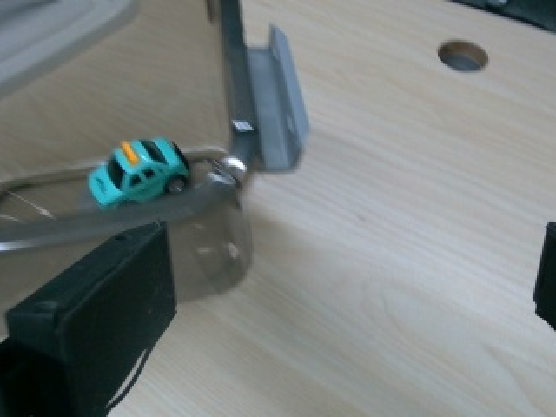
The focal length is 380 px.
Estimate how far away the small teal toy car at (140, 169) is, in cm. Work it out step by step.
True size: about 6.7 cm
Endpoints: (88, 177), (186, 163)
Size in the image = sqrt((186 - 88)^2 + (177 - 163)^2) = 99 px
Distance from the camera = focal length * true size / size in the image = 380 * 6.7 / 99 = 25.7 cm
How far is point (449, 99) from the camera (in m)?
0.34
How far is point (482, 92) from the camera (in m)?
0.35
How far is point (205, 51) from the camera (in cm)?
37.2
